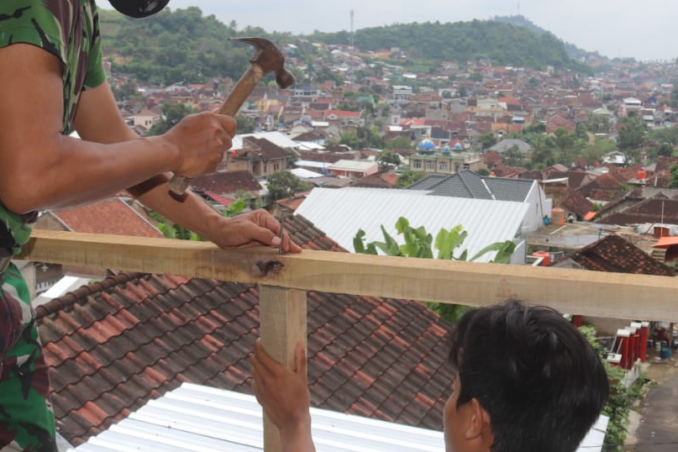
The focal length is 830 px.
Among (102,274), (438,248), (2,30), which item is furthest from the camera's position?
(102,274)

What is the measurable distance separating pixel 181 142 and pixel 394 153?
183 ft

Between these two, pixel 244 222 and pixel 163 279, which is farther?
pixel 163 279

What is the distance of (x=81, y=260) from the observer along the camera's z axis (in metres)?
1.66

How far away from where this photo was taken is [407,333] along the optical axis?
6300 mm

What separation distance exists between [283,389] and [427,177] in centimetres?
3319

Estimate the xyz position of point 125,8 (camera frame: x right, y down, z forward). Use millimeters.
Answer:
(-377, -385, 1483)

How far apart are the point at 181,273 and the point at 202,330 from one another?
3758 mm

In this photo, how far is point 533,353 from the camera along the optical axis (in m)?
1.18

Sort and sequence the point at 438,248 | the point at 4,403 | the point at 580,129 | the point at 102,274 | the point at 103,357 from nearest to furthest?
the point at 4,403
the point at 103,357
the point at 438,248
the point at 102,274
the point at 580,129

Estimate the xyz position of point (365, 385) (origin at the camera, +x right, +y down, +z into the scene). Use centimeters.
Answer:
(17, 99, 524)

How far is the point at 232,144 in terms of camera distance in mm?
1433

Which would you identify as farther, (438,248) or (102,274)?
(102,274)

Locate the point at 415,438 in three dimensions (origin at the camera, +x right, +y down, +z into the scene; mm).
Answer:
(226, 621, 2474)

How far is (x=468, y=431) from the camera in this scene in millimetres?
1236

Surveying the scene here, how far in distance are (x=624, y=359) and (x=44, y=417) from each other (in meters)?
16.0

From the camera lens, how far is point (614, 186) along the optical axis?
44.1m

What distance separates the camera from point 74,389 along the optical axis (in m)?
4.22

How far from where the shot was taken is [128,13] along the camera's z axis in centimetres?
149

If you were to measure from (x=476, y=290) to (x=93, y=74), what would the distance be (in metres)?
0.80

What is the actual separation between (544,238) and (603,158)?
125 feet

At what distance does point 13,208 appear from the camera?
45.1 inches

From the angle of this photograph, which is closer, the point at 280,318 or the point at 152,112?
the point at 280,318
